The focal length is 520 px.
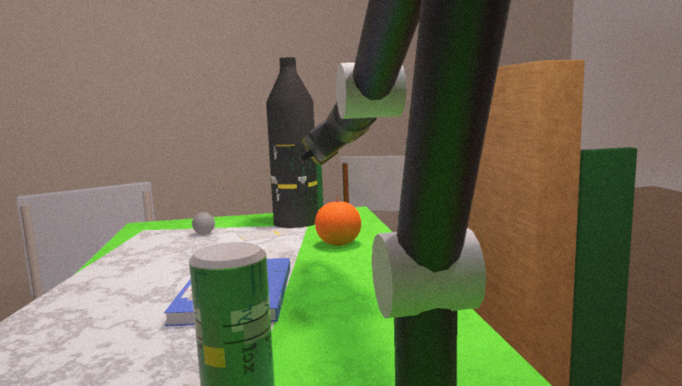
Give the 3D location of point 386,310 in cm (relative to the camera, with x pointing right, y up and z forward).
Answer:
(2.7, -7.1, 31.2)

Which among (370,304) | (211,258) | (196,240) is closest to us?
(211,258)

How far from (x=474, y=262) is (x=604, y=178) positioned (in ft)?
5.702

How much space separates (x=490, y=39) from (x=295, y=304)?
1.450 ft

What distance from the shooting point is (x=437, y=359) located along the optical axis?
0.313 meters

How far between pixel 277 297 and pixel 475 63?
417 mm

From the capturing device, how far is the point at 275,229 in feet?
3.130

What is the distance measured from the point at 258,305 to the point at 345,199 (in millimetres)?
2131

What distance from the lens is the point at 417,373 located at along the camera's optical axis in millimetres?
317

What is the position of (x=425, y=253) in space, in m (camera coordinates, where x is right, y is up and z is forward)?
(0.048, -0.034, 0.293)

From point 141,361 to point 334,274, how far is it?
0.940ft

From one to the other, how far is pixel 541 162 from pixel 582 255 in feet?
1.292

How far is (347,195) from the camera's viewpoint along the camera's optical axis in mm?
2478

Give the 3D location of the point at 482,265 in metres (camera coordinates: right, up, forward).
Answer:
(0.083, -0.043, 0.303)

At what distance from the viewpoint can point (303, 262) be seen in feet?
2.494

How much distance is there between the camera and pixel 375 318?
0.561m

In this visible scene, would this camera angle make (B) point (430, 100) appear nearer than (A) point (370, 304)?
Yes

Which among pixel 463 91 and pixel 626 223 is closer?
pixel 463 91

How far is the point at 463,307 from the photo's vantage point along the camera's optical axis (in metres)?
0.313

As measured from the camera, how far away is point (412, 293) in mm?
297

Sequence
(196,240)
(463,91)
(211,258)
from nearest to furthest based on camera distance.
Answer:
(463,91) → (211,258) → (196,240)

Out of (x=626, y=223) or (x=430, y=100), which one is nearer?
(x=430, y=100)

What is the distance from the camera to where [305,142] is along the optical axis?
64.4cm
